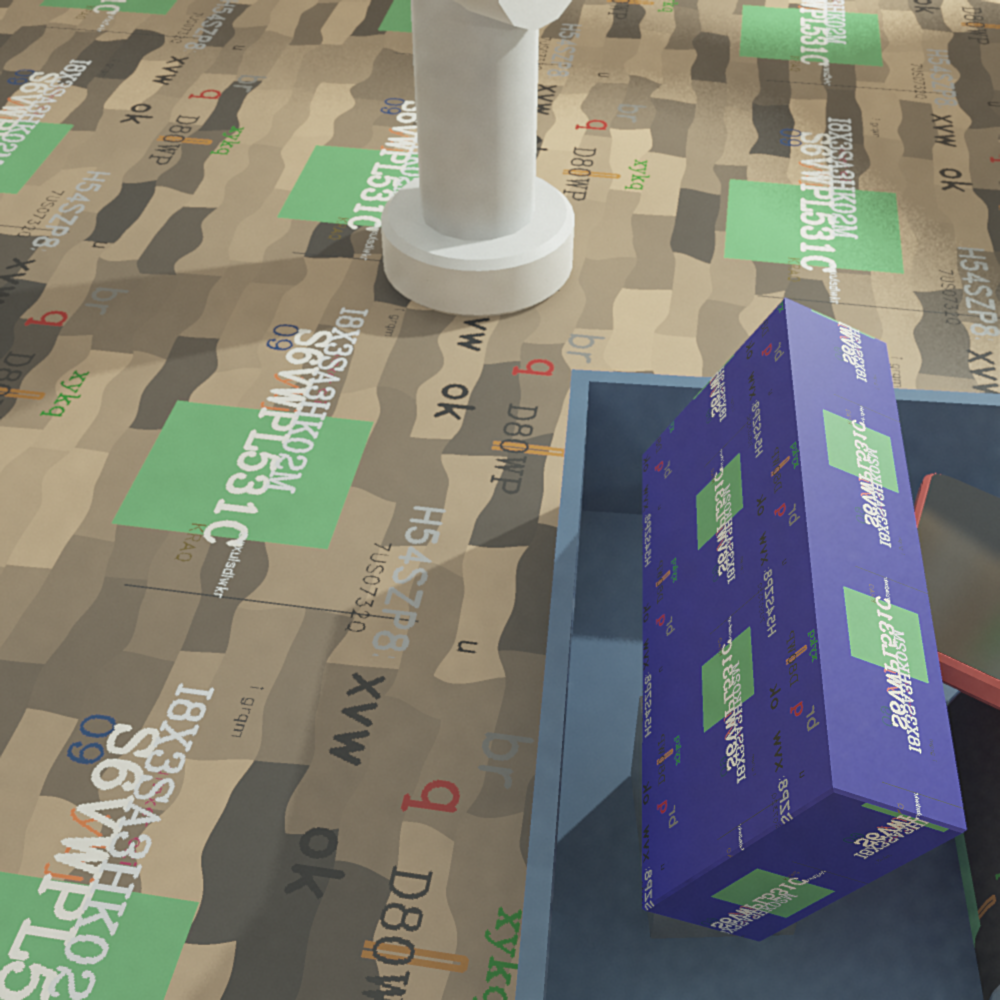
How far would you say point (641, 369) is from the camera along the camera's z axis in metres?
0.664

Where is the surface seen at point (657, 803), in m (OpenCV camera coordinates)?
(0.046, 0.089, 0.389)

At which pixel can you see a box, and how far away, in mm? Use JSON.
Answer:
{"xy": [787, 639], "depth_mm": 354}

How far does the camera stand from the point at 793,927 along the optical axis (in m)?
0.434

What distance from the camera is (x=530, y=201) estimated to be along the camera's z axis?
0.690m

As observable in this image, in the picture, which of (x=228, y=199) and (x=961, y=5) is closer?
(x=228, y=199)

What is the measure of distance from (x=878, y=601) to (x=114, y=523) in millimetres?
352

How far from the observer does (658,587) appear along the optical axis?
1.432 ft

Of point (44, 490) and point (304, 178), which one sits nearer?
point (44, 490)

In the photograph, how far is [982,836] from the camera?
0.408 meters

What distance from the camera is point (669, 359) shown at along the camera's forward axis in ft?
2.198

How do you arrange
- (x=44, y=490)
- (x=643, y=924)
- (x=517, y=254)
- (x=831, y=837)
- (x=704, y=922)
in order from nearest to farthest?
1. (x=831, y=837)
2. (x=704, y=922)
3. (x=643, y=924)
4. (x=44, y=490)
5. (x=517, y=254)

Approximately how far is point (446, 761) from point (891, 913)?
16.3 centimetres

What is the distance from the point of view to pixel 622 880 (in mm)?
453

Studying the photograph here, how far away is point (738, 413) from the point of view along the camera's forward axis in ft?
1.396

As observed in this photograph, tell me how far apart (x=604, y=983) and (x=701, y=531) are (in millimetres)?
148

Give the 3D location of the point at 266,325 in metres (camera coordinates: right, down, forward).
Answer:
(-0.121, -0.090, 0.691)

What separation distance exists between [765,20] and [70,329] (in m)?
0.561
